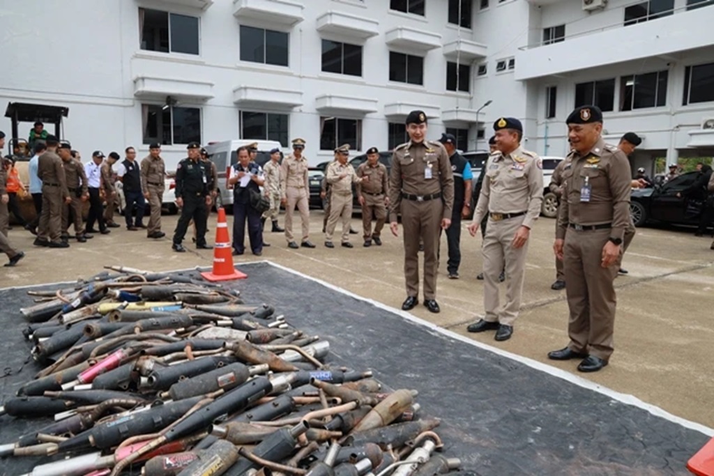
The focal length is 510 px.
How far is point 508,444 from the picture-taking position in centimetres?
274

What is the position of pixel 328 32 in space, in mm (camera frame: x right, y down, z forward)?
(-1147, -8352, 20828)

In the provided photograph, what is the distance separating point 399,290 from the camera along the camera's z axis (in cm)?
614

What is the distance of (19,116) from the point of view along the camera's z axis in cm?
1294

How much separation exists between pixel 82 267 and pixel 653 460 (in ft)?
23.4

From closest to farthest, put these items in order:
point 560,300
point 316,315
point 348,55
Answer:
point 316,315 → point 560,300 → point 348,55

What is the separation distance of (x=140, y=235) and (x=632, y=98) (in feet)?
63.7

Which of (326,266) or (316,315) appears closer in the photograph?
(316,315)

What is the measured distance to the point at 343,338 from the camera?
432 centimetres

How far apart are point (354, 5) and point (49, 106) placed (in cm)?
1335

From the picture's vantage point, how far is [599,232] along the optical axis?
12.6 ft

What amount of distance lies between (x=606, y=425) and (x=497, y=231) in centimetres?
204

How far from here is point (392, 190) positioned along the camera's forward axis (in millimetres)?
5441

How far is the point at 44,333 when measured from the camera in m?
3.91

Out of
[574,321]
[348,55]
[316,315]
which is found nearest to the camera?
[574,321]

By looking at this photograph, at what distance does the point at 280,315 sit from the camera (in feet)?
15.9

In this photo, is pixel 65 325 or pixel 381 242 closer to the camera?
pixel 65 325

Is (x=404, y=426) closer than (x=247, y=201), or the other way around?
(x=404, y=426)

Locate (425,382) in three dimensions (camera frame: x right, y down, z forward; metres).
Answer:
(0.47, 0.99, 3.51)

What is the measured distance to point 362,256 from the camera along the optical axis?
839cm

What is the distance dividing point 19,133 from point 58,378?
14.5 meters

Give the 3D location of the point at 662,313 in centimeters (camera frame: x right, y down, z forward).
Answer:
(322, 80, 542)

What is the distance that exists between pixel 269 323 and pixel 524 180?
2559mm
